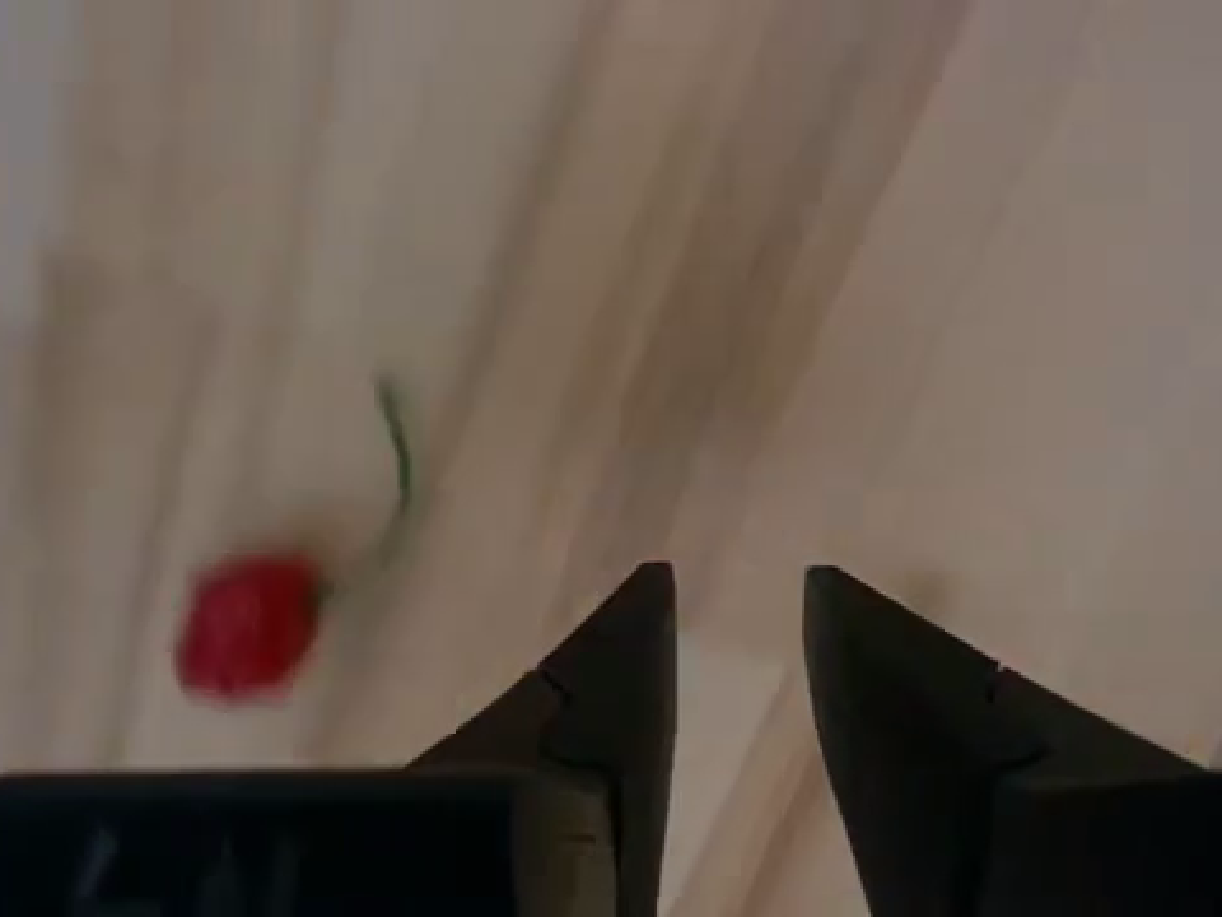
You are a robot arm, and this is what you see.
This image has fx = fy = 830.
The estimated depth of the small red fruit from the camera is 132 millimetres.
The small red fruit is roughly 19 millimetres across.
